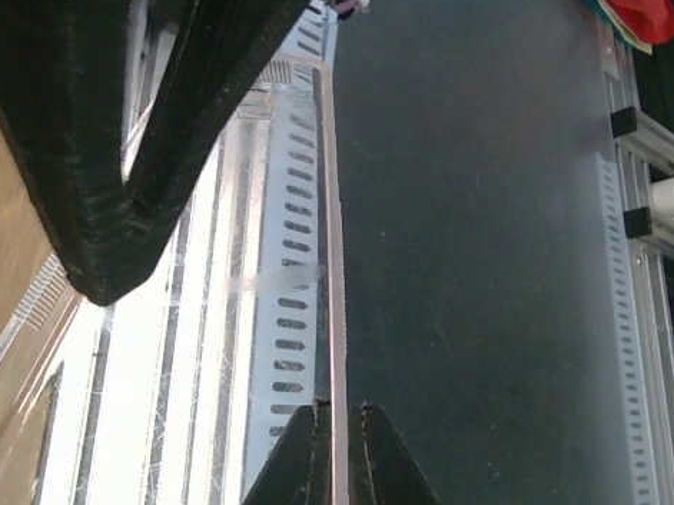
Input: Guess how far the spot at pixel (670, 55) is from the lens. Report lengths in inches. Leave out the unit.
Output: 129.1
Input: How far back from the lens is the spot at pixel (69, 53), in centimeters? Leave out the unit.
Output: 5.7
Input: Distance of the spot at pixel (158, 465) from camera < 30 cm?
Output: yes
